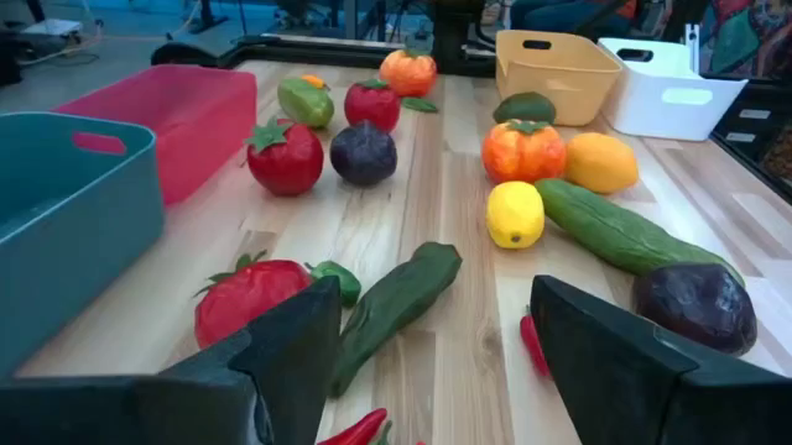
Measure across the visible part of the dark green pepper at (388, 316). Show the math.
Physical size ≈ 3.0 cm
Endpoints: (365, 293), (401, 329)
Apparent size = √((401 − 365)² + (329 − 293)²) = 51 px
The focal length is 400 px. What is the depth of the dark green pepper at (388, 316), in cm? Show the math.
Distance = focal length × physical size ÷ apparent size = 400 × 3.0 ÷ 51 = 23.5 cm
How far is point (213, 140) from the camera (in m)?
0.389
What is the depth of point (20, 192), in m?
0.320
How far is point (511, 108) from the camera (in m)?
0.494
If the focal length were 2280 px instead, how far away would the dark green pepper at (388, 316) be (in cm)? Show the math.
Distance = focal length × physical size ÷ apparent size = 2280 × 3.0 ÷ 51 = 134.1 cm
